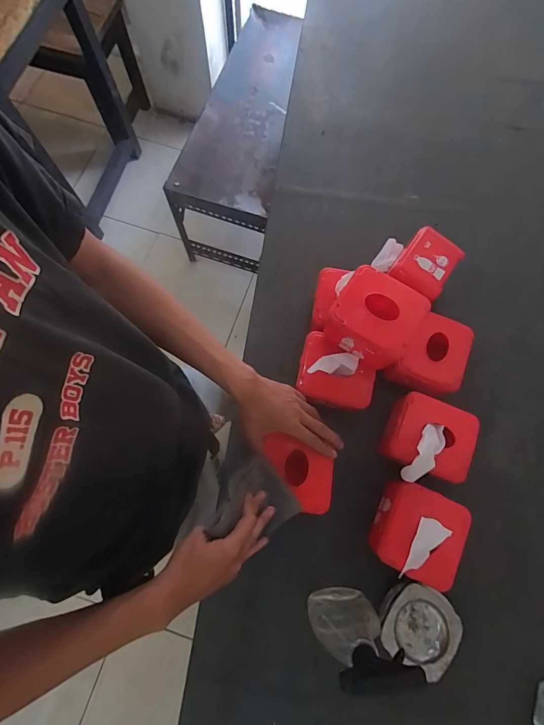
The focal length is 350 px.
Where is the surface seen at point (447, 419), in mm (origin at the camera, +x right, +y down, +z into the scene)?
(284, 93, 563)

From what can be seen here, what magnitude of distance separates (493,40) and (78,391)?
120.8cm

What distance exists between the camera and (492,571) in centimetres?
57.8

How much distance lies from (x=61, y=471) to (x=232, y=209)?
3.523 feet

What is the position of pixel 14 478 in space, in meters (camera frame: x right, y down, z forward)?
(-0.170, 0.076, 0.229)

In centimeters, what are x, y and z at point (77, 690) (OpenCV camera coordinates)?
(-67.5, 114.0, 120.6)

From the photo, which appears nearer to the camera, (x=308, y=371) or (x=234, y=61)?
(x=308, y=371)

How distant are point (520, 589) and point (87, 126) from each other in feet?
7.749

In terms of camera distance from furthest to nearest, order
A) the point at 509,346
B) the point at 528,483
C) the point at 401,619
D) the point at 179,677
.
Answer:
the point at 179,677, the point at 509,346, the point at 528,483, the point at 401,619

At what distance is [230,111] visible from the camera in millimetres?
1282

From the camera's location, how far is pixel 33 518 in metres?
0.255

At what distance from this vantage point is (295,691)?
21.57 inches

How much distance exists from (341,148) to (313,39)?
372 millimetres

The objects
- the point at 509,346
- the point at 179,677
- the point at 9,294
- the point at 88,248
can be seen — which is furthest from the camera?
the point at 179,677

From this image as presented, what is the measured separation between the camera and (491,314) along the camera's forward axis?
0.703 metres

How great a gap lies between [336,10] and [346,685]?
1.431 metres

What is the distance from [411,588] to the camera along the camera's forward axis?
0.550 m

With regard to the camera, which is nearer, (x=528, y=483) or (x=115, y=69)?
(x=528, y=483)

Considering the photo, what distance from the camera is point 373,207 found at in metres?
0.756

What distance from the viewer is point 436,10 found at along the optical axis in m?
0.868

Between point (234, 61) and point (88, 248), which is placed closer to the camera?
point (88, 248)

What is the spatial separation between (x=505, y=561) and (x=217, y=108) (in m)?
1.554

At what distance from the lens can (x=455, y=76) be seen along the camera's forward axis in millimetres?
857
